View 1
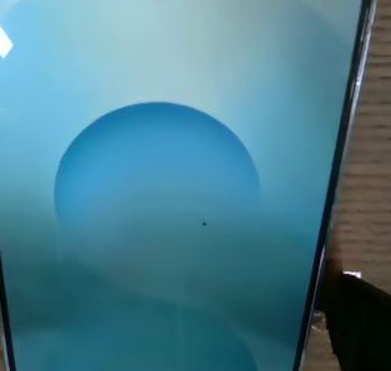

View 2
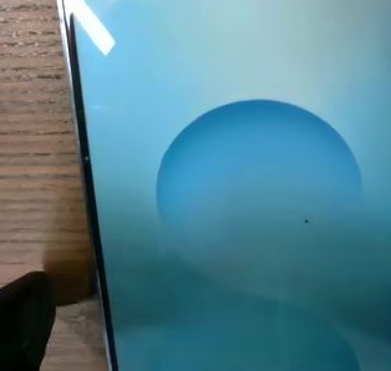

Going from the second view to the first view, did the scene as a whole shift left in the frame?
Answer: yes
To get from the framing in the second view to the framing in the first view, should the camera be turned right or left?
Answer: right
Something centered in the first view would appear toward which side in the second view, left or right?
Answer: right
